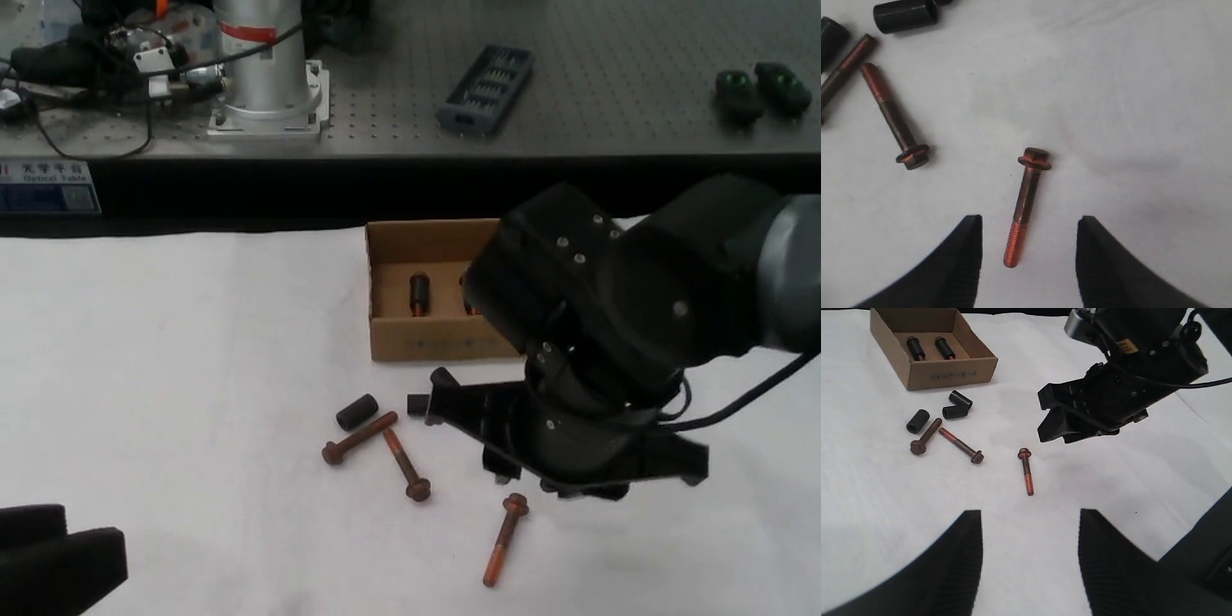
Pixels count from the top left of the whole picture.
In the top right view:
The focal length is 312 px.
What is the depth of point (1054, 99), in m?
0.181
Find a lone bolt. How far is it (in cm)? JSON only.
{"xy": [1026, 206], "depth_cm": 18.2}
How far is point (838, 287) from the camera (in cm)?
20.3
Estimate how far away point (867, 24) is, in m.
0.194
